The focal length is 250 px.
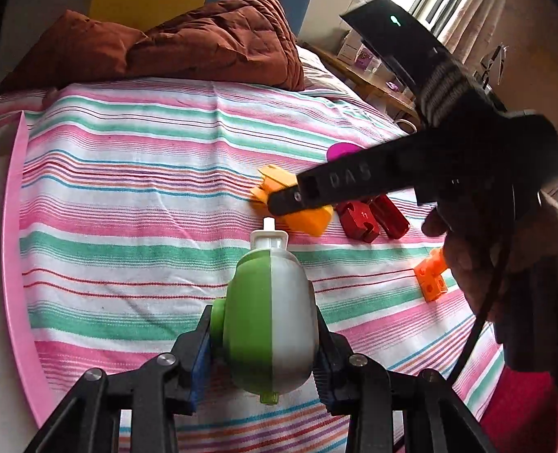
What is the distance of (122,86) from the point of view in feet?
0.777

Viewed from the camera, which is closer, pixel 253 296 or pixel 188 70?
pixel 253 296

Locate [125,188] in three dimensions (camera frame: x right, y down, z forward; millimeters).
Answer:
(-109, -30, 154)

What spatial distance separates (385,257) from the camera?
0.736 feet

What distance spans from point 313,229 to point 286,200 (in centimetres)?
3.1

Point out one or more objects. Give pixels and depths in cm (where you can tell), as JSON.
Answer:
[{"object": "brown quilt", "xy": [189, 43], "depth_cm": 26.0}, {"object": "pink-rimmed white tray", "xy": [16, 246]}, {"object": "green-and-white egg-shaped toy", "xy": [269, 320], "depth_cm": 8.7}, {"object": "orange block", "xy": [431, 277], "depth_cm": 21.1}, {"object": "red block", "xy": [370, 217], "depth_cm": 22.9}]

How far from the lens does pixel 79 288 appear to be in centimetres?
10.0

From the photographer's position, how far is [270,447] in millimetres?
89

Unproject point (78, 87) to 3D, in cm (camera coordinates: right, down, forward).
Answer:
(-23.7, -17.9, 19.6)

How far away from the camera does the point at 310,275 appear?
0.174 meters

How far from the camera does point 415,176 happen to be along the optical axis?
3.12 inches

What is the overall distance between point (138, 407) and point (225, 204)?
0.148m

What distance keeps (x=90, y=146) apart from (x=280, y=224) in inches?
6.97

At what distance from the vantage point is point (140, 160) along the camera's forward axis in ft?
0.577

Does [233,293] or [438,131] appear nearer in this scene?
[438,131]

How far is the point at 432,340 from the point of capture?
0.182 metres

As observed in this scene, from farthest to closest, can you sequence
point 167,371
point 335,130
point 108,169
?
point 335,130 > point 108,169 > point 167,371

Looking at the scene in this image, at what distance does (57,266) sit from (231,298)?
0.102m
